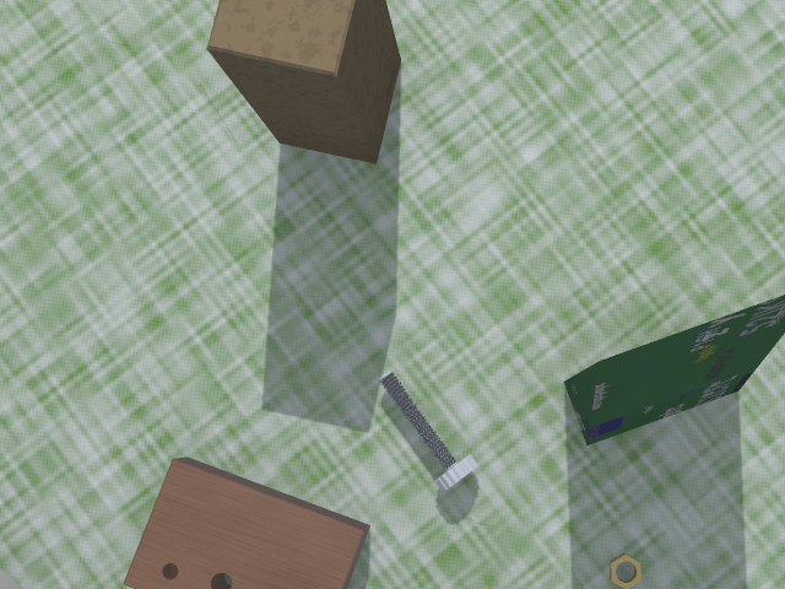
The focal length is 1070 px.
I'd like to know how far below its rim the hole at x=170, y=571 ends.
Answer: Approx. 0.8 cm
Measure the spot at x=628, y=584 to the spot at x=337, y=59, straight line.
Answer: Approx. 18.8 cm
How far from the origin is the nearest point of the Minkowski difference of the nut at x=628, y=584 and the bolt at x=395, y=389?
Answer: Approx. 5.3 cm
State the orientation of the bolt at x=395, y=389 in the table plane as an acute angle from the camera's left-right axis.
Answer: Approx. 54 deg
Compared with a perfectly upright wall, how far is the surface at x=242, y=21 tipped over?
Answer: Approx. 90 deg
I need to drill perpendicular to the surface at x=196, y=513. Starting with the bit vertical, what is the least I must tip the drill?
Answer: Approx. 0 deg
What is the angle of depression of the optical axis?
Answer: Approx. 81 deg
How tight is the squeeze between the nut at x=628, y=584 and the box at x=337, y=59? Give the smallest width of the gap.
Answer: Approx. 15.3 cm
